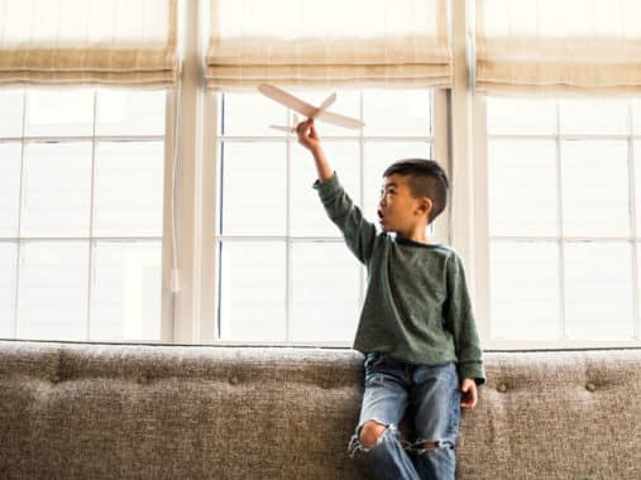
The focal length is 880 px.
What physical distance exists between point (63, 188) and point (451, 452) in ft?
5.57

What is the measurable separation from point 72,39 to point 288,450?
167 centimetres

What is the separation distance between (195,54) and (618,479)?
197 cm

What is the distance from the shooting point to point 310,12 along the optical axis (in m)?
3.10

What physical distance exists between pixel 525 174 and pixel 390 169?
660 mm

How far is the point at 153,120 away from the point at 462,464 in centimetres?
165

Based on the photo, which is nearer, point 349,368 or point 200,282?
point 349,368

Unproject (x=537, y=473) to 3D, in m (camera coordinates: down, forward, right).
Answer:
(0.63, 2.34, 0.59)

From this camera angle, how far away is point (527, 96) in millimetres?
3012

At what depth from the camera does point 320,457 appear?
2354mm

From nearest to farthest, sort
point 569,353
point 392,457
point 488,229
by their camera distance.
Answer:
point 392,457 < point 569,353 < point 488,229

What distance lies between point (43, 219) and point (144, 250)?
39 cm

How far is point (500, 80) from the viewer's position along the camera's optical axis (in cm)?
300

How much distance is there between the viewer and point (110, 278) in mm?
3095

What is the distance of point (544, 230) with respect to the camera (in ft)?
10.1

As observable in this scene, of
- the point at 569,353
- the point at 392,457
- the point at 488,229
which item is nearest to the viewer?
the point at 392,457

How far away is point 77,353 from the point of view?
260cm

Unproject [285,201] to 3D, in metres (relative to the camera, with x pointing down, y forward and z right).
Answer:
(-0.14, 3.12, -0.13)

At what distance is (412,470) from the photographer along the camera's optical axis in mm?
2211

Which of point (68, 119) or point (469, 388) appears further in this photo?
point (68, 119)

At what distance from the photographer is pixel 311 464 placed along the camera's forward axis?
2.35 meters

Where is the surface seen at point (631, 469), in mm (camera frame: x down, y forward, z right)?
(619, 2340, 839)
